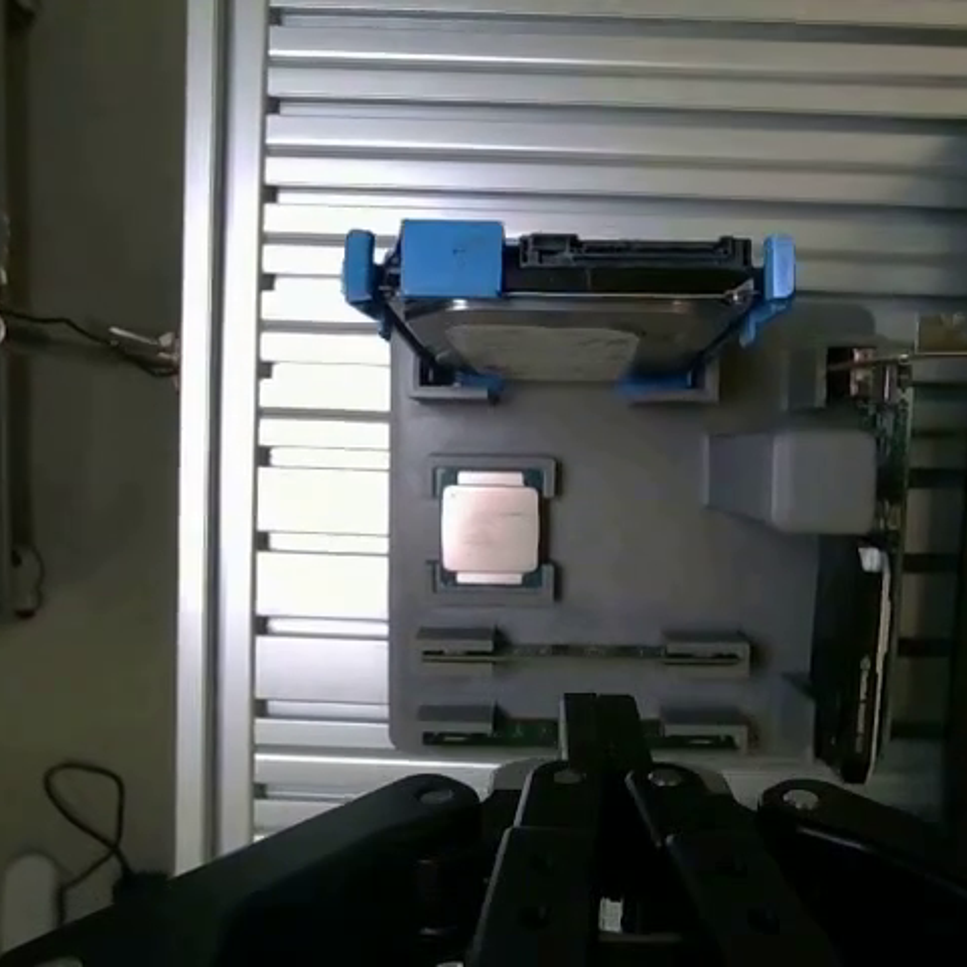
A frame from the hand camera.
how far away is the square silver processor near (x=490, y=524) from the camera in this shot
13.6 inches
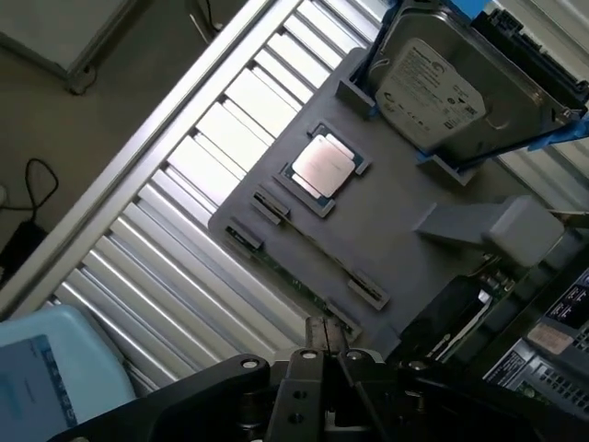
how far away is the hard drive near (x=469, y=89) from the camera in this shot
7.7 inches
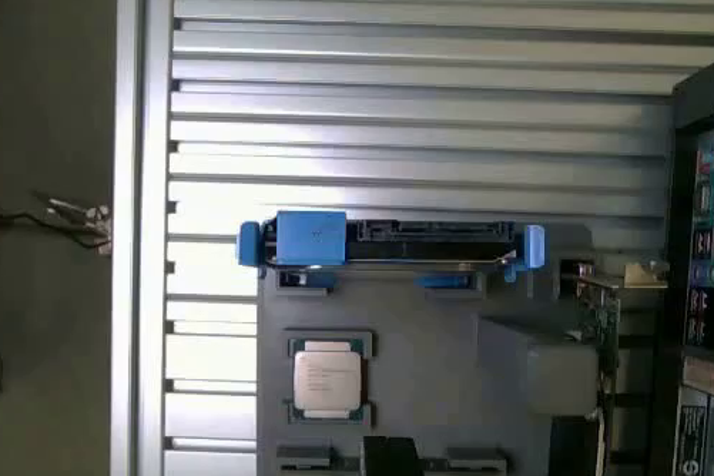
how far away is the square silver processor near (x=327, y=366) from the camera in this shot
14.0 inches
